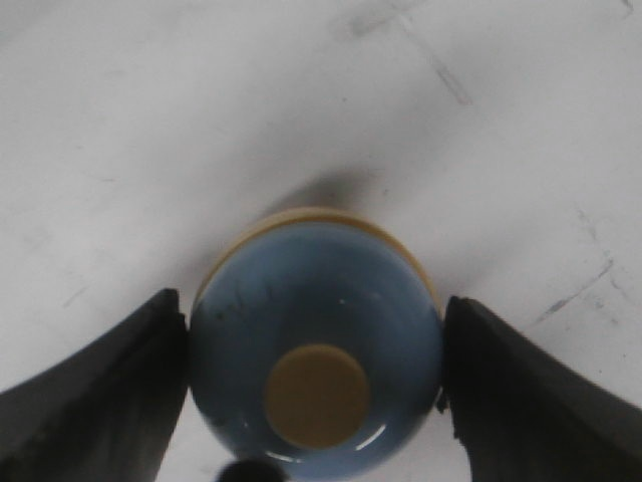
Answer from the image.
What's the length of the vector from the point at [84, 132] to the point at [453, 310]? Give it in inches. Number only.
5.3
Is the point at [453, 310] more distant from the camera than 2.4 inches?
Yes
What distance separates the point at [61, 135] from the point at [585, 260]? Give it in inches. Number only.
7.4
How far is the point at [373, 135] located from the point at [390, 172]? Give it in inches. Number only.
0.6
